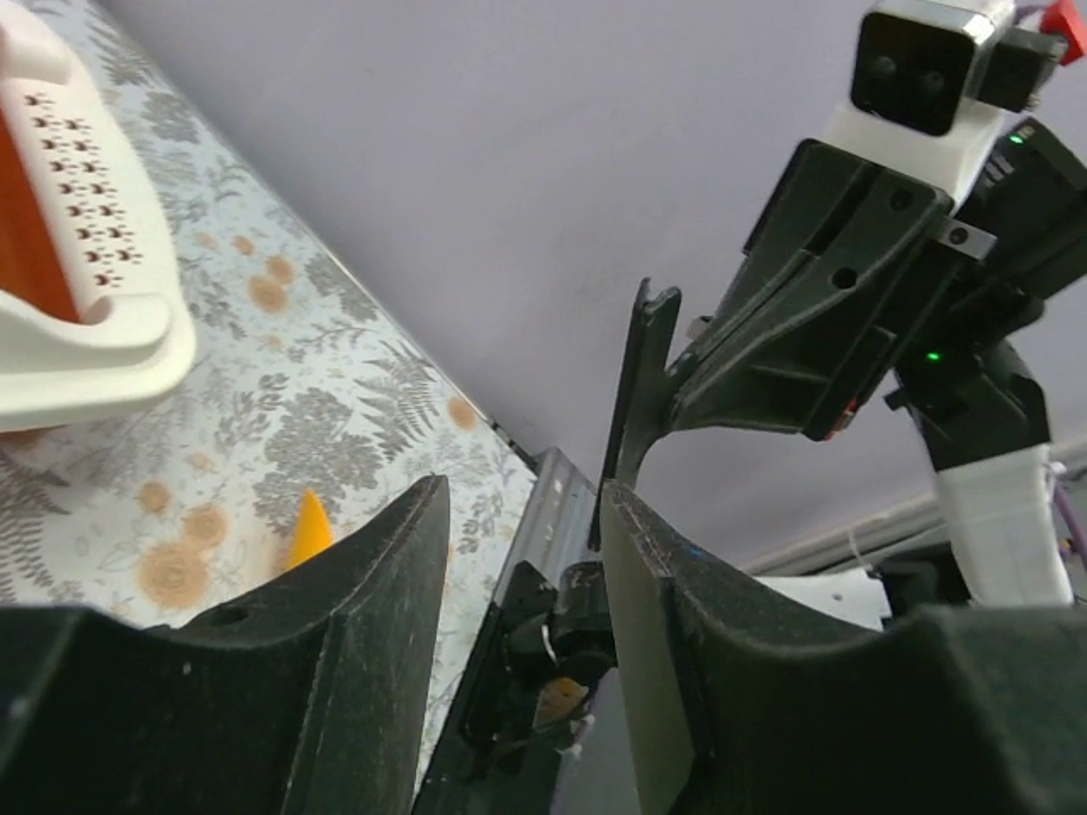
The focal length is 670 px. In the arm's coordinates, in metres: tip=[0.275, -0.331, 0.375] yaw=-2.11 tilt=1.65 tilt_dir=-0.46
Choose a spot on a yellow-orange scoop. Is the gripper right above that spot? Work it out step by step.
Yellow-orange scoop: at (311, 513)
Going straight down, the gripper lands at: (8, 811)
Offset right in the image ≈ 0.079 m
Offset up in the image ≈ 0.194 m
Image right, in the arm's axes = (cos(yaw), sin(yaw)) = (cos(-2.11), sin(-2.11)) = (-0.513, -0.858)
Image up, in the arm's axes = (-sin(yaw), cos(yaw)) = (0.858, -0.513)
Move = offset right * image right + offset up * image up = 0.079 * (-0.513, -0.858) + 0.194 * (0.858, -0.513) = (0.126, -0.167) m
Target = tip + move = (0.275, -0.331) + (0.126, -0.167) = (0.401, -0.498) m
Length of the move = sqrt(0.126^2 + (-0.167)^2) = 0.209 m
Lined up (within 0.02 m)? 0.209 >= 0.02, so no
